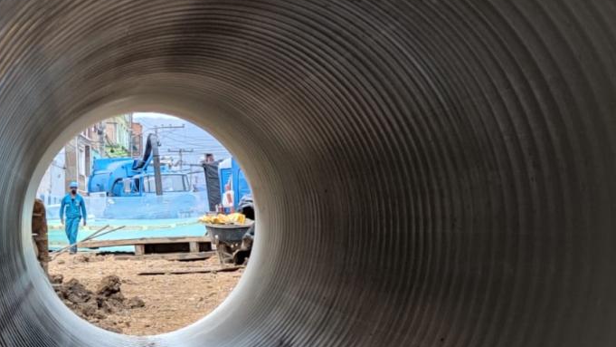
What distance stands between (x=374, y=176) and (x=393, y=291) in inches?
28.8

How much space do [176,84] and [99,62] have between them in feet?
6.67

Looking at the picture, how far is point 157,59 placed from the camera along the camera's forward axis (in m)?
5.58

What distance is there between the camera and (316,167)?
6.02 meters

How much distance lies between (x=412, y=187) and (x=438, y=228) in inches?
13.3

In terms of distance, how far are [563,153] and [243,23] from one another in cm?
216

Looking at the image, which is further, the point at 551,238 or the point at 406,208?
the point at 406,208

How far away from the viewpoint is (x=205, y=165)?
23943 mm

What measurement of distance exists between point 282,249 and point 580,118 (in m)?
4.35

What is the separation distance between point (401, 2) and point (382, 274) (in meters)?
1.88

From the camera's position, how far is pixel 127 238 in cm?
1822

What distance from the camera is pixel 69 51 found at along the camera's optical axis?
13.4 ft

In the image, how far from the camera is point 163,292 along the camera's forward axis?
11936 mm

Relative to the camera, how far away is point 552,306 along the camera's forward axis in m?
3.38

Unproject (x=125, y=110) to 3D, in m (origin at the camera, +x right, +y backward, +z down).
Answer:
(-1.84, -8.08, -0.63)

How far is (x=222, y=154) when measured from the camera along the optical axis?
38407mm

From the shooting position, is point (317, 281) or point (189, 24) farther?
point (317, 281)

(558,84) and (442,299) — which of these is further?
(442,299)

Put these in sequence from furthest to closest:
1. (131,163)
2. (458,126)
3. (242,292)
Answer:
(131,163) → (242,292) → (458,126)

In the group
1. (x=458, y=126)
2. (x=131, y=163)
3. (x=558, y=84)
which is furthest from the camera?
(x=131, y=163)

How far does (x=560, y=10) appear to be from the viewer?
2950 mm

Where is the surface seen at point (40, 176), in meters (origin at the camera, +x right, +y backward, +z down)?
(-2.39, -7.18, 0.02)

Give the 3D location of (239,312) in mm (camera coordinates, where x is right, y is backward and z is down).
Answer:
(-613, -7254, 1230)
